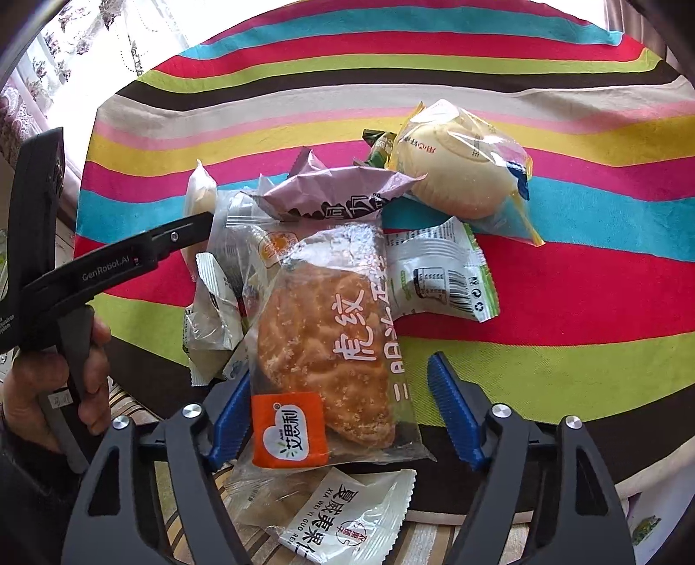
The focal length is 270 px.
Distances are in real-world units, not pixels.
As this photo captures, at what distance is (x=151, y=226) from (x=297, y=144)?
19.7 centimetres

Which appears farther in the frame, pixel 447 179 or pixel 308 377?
pixel 447 179

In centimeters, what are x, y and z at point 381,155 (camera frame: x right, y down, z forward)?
(2.1, -8.8, 16.1)

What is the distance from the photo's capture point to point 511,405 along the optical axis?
10.3 cm

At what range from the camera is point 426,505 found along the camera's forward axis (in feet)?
0.296

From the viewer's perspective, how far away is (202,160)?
0.273 m

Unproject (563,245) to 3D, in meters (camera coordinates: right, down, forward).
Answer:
(0.138, -0.028, 0.131)

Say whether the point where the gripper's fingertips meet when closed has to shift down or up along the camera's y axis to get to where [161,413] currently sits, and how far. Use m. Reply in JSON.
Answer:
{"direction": "down", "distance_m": 0.053}

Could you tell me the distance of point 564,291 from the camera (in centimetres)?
11.9

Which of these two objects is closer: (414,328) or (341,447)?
(341,447)

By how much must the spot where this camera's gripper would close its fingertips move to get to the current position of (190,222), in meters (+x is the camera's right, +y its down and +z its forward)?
(-0.099, -0.077, 0.012)

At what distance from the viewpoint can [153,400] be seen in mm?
148

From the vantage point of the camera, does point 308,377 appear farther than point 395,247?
No

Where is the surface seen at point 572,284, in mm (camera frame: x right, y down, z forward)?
(133, -2, 119)

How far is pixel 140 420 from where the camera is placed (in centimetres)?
14.0

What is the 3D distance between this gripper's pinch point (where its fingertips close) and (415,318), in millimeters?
40

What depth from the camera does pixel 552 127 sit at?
183mm

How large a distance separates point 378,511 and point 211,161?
0.356m

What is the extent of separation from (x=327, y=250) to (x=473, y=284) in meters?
0.064

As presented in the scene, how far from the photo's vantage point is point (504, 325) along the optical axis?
4.77 inches

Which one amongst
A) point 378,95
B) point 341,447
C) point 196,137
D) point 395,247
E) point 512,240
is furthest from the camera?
point 196,137

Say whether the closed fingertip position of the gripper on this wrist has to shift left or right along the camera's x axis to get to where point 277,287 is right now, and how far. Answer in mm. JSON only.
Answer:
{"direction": "left", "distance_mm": 27}

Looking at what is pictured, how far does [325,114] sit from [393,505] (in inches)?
13.16

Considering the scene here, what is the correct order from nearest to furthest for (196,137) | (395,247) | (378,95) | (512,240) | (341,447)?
(341,447) → (395,247) → (512,240) → (378,95) → (196,137)

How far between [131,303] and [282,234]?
8.49 inches

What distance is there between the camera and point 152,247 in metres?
0.109

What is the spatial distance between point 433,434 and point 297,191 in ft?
0.408
